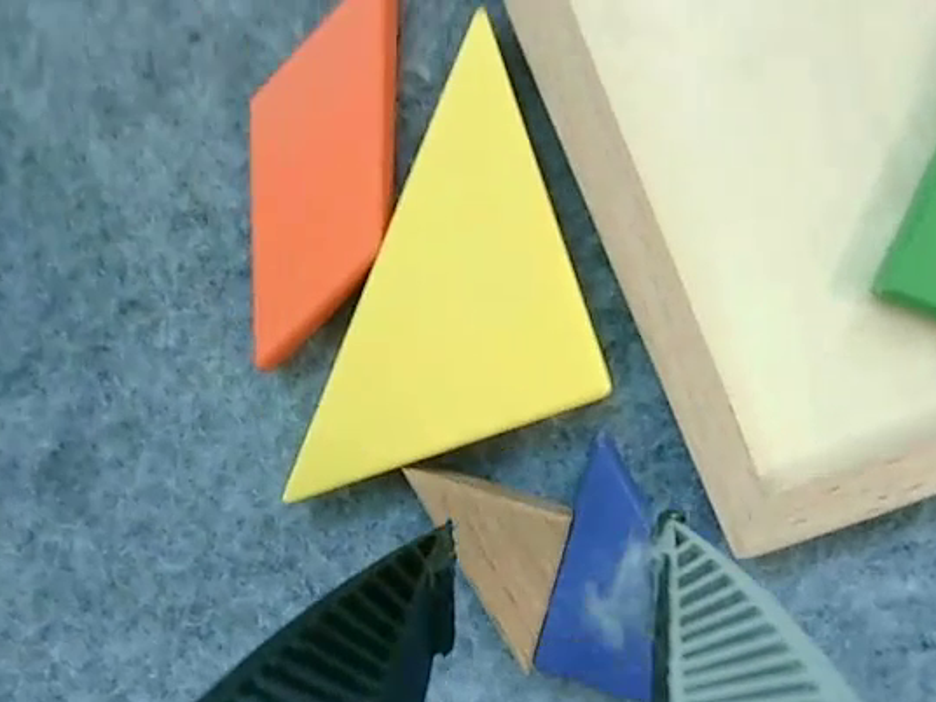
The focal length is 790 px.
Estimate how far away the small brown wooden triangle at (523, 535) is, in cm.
15.5
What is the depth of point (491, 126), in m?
0.137
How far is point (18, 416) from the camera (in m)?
0.172
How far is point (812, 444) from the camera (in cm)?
14.2
